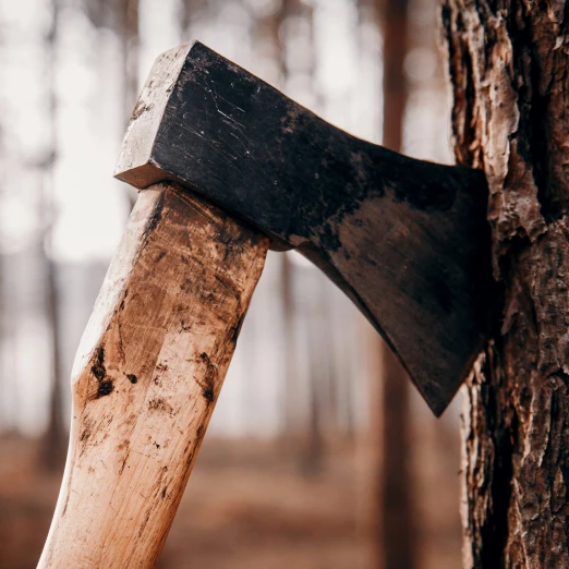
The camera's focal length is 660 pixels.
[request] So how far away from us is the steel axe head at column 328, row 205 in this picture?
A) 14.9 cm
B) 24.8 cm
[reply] B
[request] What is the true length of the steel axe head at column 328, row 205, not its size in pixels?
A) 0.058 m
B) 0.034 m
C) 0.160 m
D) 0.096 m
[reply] C
